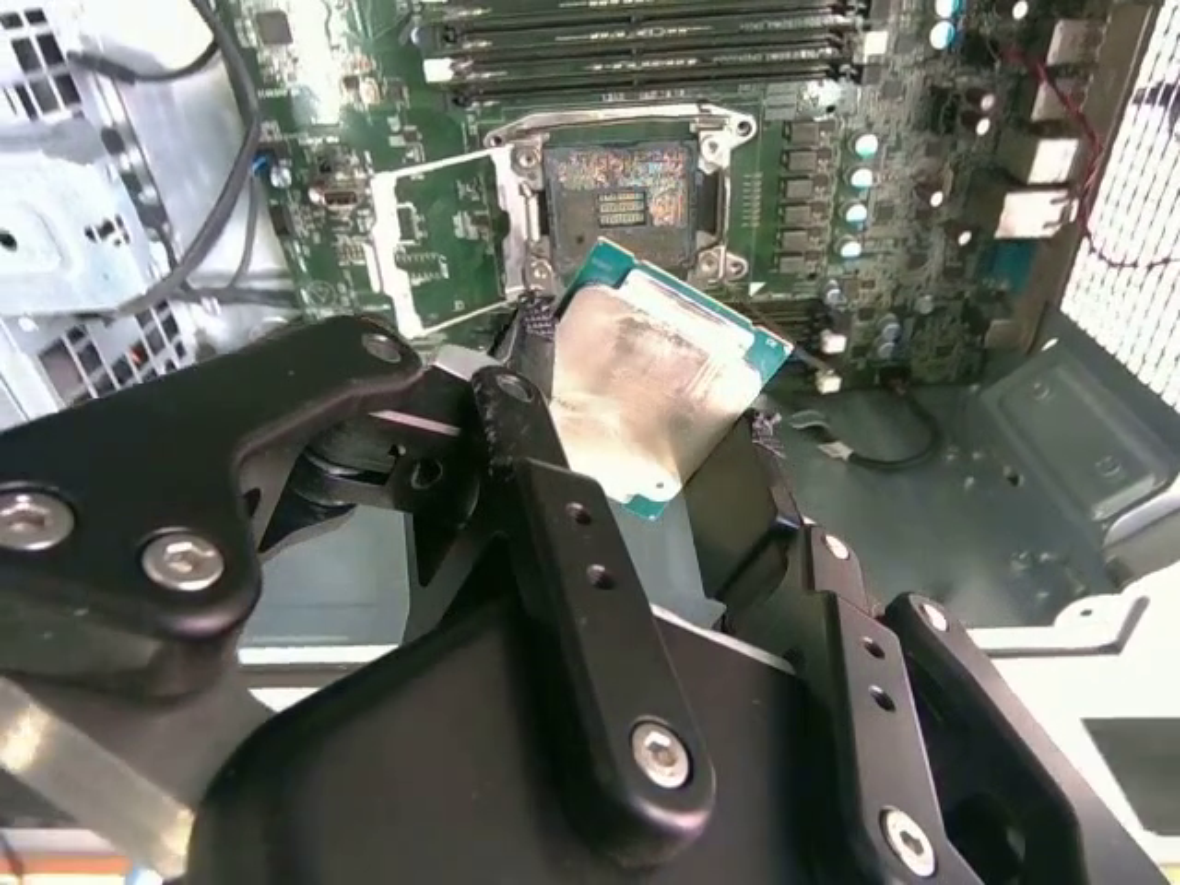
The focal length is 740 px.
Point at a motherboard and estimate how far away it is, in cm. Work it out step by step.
Location: (850, 166)
Endpoints: (270, 196), (1073, 196)
Span in the image = 1073 - 270 = 803 px
Physical span: about 30.3 cm
Distance from the camera = focal length * physical span / span in the image = 740 * 30.3 / 803 = 27.9 cm
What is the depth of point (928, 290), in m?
0.311
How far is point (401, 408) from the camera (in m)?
0.103
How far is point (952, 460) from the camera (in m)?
0.294
